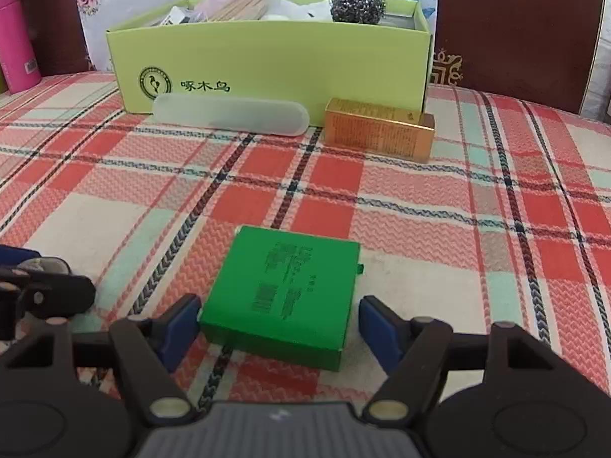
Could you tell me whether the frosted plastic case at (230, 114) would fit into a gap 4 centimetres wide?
Yes

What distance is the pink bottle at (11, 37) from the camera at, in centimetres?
I'd say 43.6 centimetres.

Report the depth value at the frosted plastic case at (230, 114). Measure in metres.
Its depth is about 0.296 metres.

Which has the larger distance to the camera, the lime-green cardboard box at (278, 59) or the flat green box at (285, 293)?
That's the lime-green cardboard box.

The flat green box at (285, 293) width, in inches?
I'd say 2.2 inches.

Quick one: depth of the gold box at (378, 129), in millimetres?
Maybe 257 millimetres.

